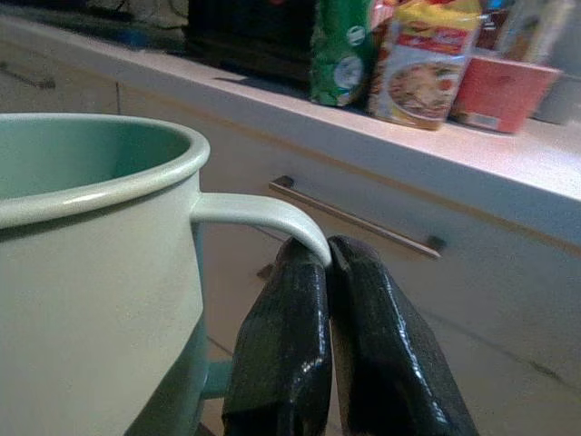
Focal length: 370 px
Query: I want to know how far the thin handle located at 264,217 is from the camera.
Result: 8.6 centimeters
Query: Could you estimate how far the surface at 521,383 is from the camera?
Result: 37.2 centimeters
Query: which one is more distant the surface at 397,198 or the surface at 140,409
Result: the surface at 397,198
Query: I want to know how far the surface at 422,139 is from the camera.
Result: 38.7 centimeters
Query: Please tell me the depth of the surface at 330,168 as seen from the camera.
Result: 41.0 centimeters
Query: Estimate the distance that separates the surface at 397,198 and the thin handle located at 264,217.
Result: 31.3 centimeters
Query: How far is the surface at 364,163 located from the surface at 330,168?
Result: 4.3 centimeters
